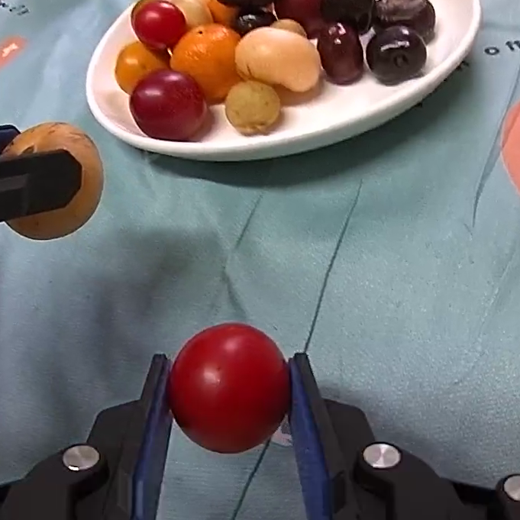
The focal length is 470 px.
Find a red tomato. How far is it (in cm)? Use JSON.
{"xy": [230, 387], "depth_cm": 10.3}
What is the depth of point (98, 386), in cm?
20.1
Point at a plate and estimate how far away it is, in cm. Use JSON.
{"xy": [438, 72], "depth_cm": 18.7}
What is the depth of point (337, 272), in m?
0.20
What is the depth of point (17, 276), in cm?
25.0
